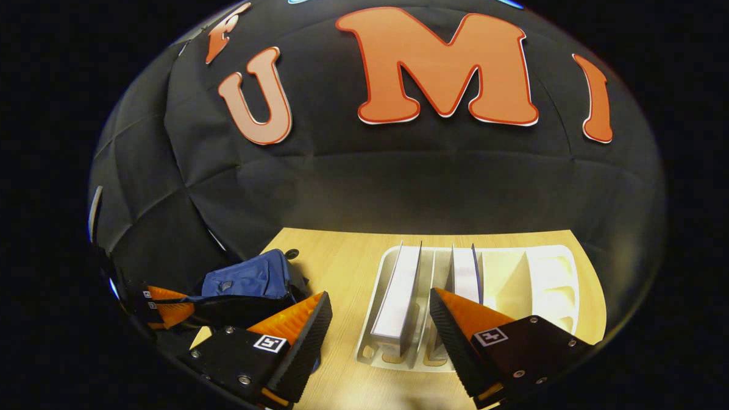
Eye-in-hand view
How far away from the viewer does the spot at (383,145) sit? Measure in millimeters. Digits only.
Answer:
394
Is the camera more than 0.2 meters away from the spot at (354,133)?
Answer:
yes
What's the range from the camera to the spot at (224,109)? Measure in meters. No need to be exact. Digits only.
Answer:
0.40
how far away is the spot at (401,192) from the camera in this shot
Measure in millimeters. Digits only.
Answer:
478
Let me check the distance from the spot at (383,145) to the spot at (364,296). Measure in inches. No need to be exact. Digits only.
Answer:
15
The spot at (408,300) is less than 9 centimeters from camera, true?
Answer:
no
